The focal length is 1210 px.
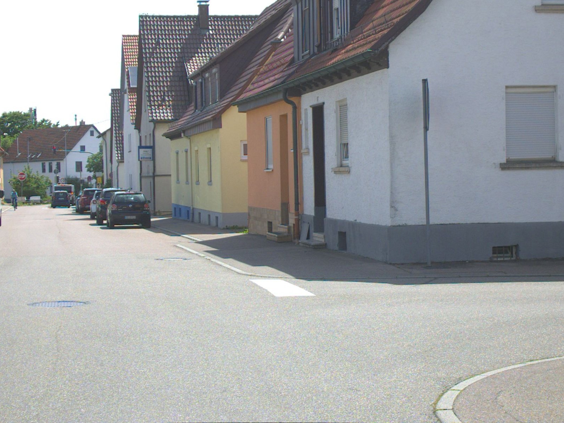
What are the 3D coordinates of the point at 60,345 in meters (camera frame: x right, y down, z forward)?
(-2.10, 1.27, 11.45)

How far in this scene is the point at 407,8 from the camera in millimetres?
23040

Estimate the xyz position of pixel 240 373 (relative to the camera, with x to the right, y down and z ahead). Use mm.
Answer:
(-347, 1335, 9993)

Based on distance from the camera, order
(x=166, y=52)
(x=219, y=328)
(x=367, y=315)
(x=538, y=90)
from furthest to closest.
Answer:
(x=166, y=52) > (x=538, y=90) > (x=367, y=315) > (x=219, y=328)

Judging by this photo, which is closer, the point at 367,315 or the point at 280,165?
the point at 367,315

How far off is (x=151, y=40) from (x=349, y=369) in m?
60.4

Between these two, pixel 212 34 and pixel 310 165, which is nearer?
pixel 310 165

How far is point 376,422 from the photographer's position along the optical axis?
8.13 meters

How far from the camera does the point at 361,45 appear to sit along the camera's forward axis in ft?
79.9

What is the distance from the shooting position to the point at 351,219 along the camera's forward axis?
2501 centimetres

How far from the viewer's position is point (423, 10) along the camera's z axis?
21165 mm

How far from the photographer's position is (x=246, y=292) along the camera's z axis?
17.0 m

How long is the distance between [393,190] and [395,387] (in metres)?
12.5

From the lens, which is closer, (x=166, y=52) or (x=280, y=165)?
(x=280, y=165)

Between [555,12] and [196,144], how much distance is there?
30465 mm

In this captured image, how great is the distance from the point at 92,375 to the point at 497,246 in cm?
1306

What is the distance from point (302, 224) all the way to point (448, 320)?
639 inches

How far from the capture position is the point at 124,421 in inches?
314

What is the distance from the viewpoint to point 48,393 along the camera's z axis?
29.0 feet

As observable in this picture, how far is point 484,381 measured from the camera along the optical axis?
968 cm

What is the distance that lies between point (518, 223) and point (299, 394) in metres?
13.5

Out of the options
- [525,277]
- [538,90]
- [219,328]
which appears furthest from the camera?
[538,90]

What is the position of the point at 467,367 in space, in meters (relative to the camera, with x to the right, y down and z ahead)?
(1.61, 1.35, 10.50)
